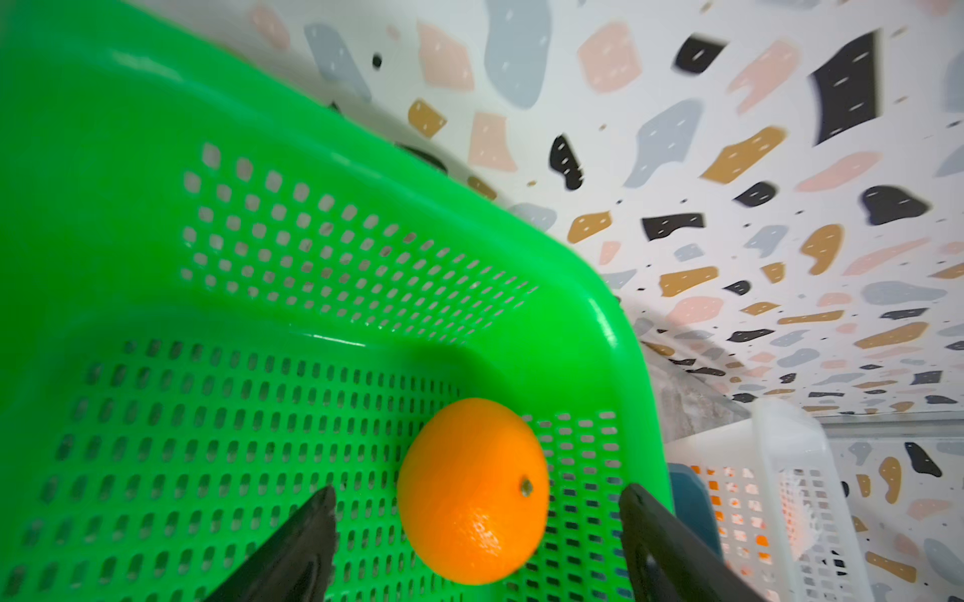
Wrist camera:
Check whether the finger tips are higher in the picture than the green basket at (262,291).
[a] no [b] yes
a
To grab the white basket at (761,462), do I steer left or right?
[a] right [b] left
a
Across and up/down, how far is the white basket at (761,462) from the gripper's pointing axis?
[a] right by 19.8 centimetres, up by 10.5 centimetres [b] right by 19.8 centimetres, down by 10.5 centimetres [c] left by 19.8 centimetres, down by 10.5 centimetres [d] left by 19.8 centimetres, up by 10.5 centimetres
b
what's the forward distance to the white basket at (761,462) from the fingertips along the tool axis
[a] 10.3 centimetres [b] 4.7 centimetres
a
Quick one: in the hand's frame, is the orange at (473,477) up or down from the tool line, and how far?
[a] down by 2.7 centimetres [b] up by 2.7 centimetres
a
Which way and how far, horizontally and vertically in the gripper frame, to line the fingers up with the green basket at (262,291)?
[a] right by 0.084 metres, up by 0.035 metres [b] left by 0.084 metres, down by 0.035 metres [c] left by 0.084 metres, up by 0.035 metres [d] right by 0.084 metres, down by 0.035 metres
c
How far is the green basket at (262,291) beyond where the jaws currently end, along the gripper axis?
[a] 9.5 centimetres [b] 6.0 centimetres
b
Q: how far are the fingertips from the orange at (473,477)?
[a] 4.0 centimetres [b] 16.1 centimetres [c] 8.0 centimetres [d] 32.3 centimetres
a
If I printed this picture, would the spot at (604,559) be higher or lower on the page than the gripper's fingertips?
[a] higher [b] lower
b
